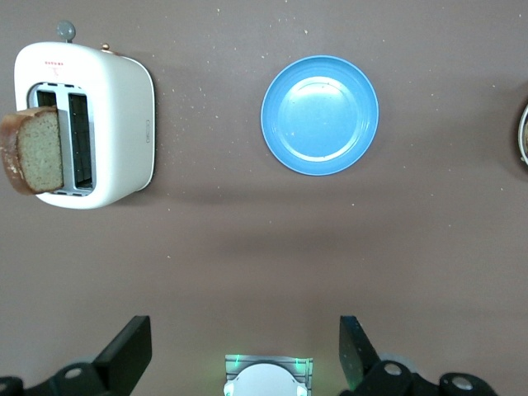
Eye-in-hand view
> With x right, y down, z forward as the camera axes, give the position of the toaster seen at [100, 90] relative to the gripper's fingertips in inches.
(-8.1, -8.1, 9.7)
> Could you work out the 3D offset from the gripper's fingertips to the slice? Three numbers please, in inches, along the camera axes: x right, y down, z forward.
(-10.7, -5.6, 8.4)
